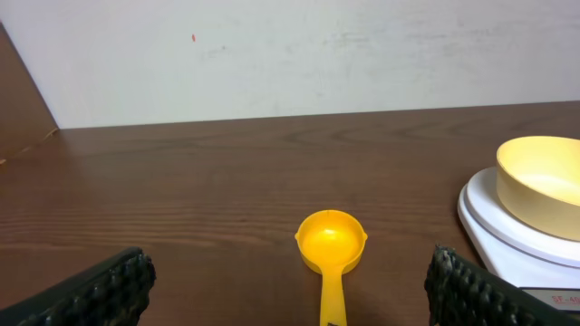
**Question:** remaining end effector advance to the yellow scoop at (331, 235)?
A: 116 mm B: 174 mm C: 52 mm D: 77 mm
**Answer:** B

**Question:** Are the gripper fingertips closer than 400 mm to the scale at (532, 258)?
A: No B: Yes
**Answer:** B

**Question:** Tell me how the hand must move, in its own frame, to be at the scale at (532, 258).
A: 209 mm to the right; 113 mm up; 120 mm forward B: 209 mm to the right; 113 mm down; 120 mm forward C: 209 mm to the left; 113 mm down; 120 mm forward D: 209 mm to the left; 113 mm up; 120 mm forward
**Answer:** B

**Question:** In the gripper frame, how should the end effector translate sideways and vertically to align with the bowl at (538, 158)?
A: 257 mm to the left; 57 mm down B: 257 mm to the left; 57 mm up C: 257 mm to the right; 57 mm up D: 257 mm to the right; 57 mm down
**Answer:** D

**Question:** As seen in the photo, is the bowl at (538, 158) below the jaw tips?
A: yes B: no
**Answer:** B

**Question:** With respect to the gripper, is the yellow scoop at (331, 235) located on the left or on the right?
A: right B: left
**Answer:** A

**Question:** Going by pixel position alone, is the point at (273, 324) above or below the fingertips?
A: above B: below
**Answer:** B

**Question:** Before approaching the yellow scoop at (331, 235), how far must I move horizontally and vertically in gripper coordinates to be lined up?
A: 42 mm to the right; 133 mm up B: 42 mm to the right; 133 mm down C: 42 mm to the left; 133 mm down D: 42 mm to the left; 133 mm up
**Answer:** B

